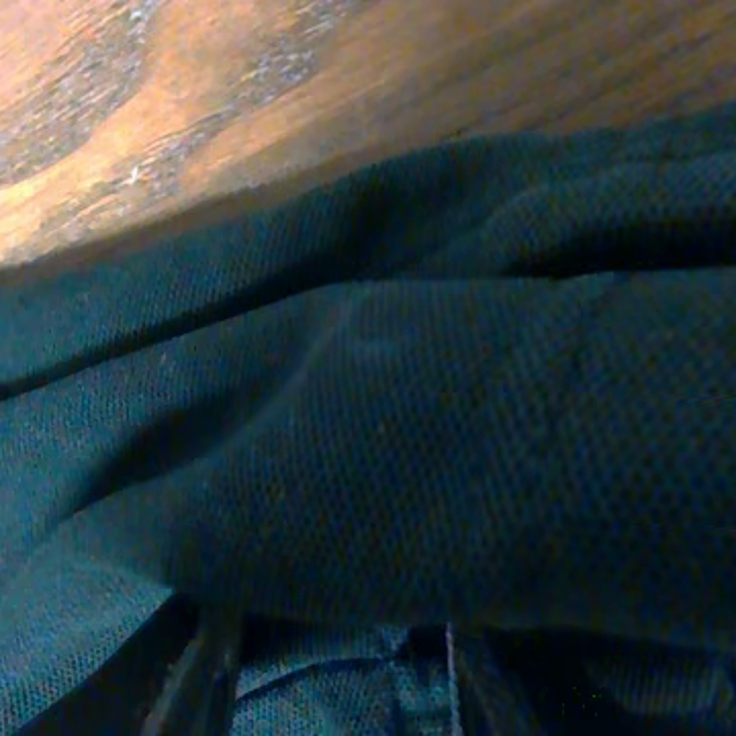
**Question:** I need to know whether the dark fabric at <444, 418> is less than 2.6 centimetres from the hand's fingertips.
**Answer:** no

